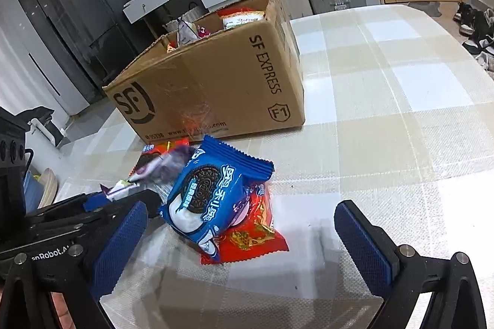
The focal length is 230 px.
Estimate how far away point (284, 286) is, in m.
0.117
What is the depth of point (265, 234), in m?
0.135
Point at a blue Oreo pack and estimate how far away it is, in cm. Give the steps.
Position in the image: (211, 189)
Edge pixels: (186, 237), (240, 151)
Size in pixels = sqrt((240 - 186)^2 + (237 - 151)^2) = 102 px
True size ≈ 6.3 cm
Distance = focal length * true size / size in pixels = 230 * 6.3 / 102 = 14.2 cm
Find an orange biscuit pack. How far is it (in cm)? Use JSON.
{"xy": [251, 236], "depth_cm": 13.6}
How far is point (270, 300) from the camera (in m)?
0.113
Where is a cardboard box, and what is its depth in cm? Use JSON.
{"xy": [236, 81], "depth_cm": 17.8}
